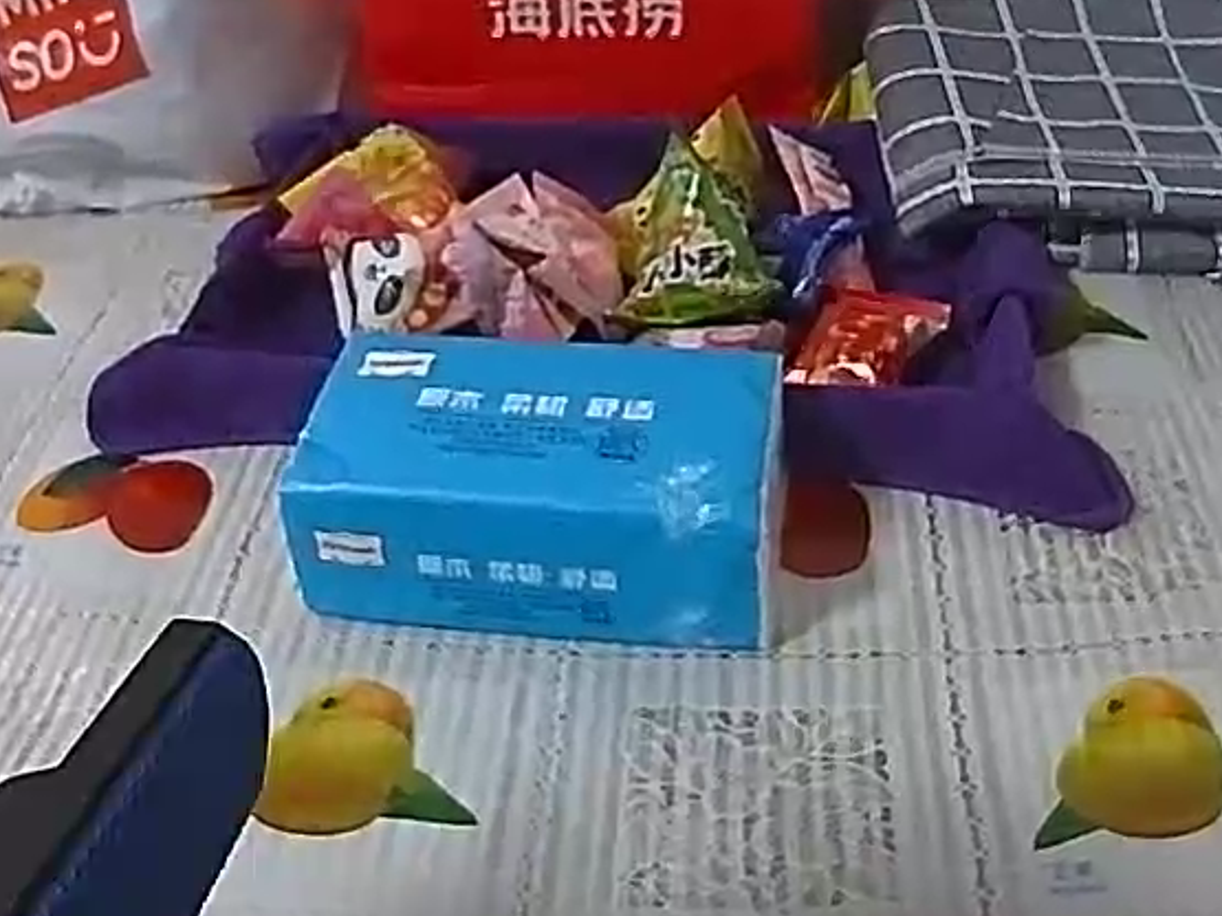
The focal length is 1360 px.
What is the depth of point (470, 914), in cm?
32.8
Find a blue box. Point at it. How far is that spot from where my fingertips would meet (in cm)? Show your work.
Where the fingertips would meet: pixel (796, 637), depth ≈ 12.9 cm
Blue box: pixel (470, 489), depth ≈ 39.7 cm
Ahead = object depth - fingertip depth = 39.7 - 12.9 = 26.8 cm
Right of the fingertips ≈ -9.6 cm
Down from the fingertips ≈ 3.2 cm
Total distance = sqrt(ahead^2 + right^2 + down^2) = sqrt(26.8^2 + (-9.6)^2 + 3.2^2) = 28.6 cm
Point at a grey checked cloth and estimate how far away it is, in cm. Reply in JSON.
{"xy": [1179, 82], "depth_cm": 64.7}
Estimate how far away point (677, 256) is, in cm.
51.8
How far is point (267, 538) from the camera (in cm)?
45.6
